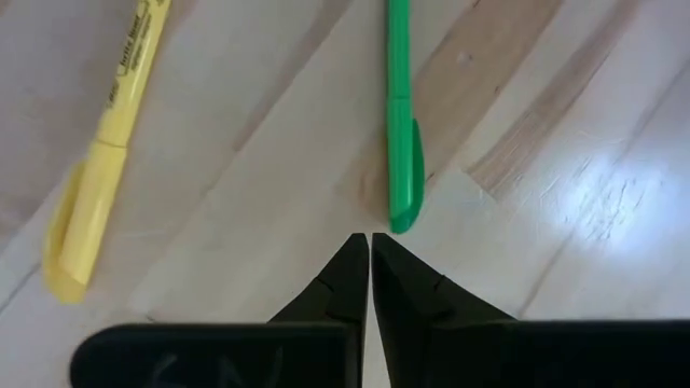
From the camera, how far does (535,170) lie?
19.9 centimetres

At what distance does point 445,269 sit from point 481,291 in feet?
0.098

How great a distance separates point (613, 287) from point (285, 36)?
0.857ft

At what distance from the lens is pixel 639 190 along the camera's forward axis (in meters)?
0.228

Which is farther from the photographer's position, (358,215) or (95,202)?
(358,215)

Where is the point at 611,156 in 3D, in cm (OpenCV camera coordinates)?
(16.6, -2.1, 21.5)

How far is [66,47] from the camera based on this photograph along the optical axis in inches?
4.96

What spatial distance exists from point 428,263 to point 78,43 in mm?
180

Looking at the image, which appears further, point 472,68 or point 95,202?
point 472,68

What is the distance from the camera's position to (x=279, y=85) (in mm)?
150

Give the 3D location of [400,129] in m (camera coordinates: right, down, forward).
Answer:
(0.027, -0.029, 0.165)

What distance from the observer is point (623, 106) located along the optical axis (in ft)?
0.692

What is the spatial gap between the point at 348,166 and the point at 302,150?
0.023 m

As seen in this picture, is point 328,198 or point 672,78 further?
point 672,78

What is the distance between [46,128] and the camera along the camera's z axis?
12.8cm

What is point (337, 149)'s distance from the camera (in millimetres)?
162

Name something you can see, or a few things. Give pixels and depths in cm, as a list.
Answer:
- yellow highlighter (102, 151): 13.0 cm
- green pen (399, 119): 16.4 cm

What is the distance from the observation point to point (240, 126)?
148 mm
